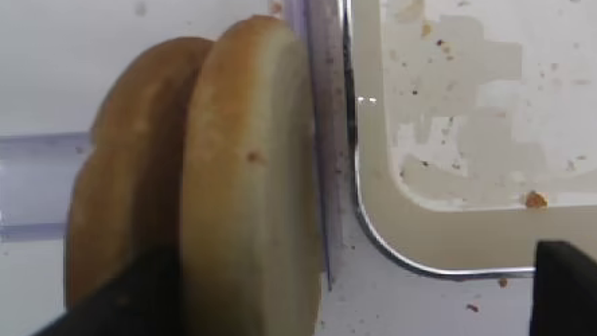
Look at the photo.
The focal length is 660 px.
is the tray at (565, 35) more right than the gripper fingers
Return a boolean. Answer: True
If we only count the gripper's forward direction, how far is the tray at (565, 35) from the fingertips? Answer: 89 mm.
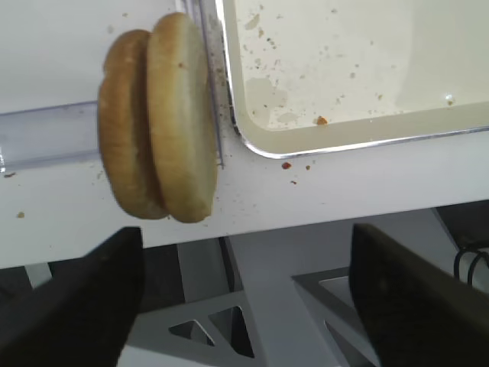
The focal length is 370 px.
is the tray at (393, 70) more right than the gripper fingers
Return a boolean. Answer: True
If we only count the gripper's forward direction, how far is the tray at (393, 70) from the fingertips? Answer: 132 mm.
